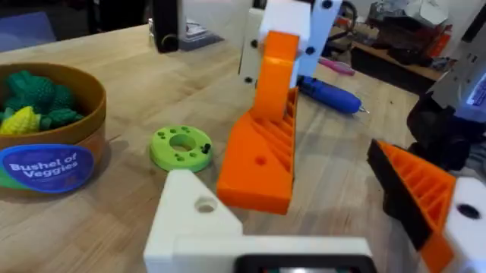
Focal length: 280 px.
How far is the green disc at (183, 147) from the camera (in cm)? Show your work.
True span ≈ 8.4 cm
Endpoints: (149, 146), (211, 149)
Apparent span = √((211 - 149)² + (149 - 146)²) = 62 px
Depth = focal length · true span / apparent span = 280 · 8.4 / 62 = 37.9 cm
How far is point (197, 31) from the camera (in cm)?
72.7
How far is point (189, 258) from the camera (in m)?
0.086
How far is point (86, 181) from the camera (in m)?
0.330
